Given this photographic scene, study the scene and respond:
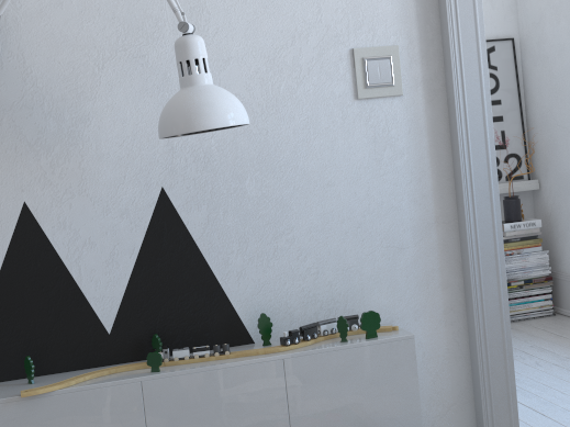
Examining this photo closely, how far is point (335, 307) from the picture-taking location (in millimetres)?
2477

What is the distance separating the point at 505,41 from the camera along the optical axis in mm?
5570

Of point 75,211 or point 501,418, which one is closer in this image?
point 75,211

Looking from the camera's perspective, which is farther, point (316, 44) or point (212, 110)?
point (316, 44)

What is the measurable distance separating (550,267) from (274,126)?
3.38 meters

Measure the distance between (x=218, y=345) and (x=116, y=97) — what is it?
0.63m

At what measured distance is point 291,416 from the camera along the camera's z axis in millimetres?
2283

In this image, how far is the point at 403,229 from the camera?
2.51m

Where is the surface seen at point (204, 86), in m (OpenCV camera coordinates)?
(-0.17, -0.27, 2.10)

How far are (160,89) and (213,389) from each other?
72 centimetres

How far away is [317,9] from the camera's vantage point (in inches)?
95.6

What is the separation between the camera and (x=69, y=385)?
7.17 feet

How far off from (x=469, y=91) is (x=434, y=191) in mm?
273

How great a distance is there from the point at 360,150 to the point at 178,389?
749 mm

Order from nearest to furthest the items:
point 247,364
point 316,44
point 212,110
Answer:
1. point 212,110
2. point 247,364
3. point 316,44

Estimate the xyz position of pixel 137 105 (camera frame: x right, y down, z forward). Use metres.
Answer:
(-0.35, -0.26, 2.34)

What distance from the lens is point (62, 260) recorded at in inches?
91.4

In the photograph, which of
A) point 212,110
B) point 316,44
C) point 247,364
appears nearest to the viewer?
point 212,110

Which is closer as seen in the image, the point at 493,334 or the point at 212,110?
the point at 212,110

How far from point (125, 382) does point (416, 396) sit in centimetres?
69

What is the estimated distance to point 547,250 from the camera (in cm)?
539

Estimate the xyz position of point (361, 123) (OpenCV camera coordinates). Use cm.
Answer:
(20, -23, 247)

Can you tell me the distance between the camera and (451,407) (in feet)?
8.41
